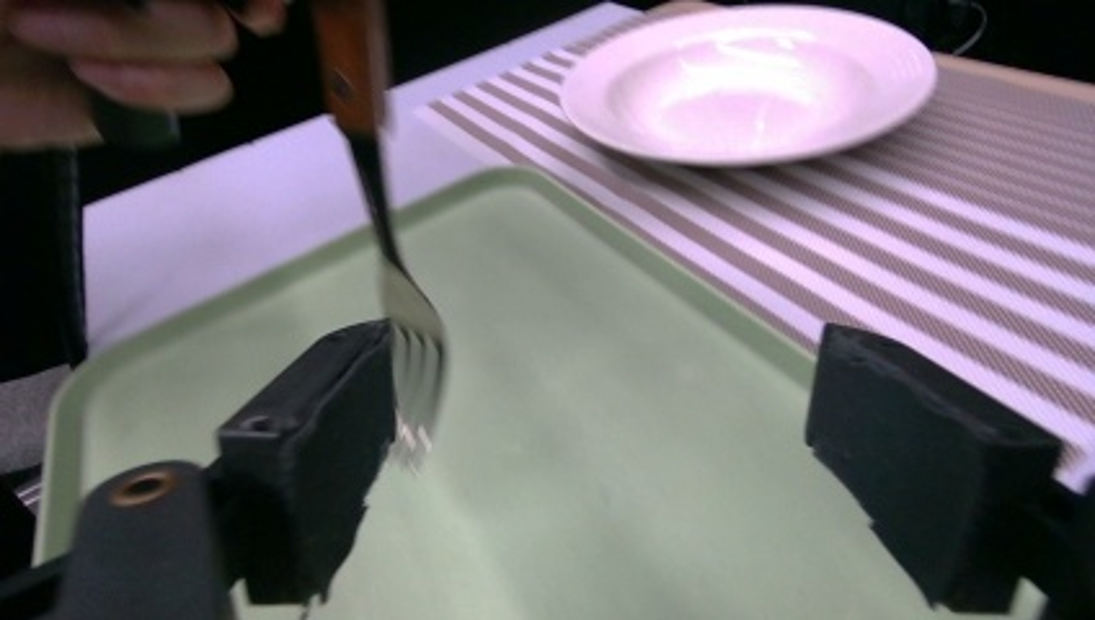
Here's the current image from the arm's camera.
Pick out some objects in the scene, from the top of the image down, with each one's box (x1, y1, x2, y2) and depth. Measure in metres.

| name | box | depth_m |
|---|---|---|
| white plate | [560, 5, 937, 165] | 0.374 |
| striped placemat | [418, 18, 1095, 488] | 0.257 |
| green tray | [39, 168, 948, 620] | 0.209 |

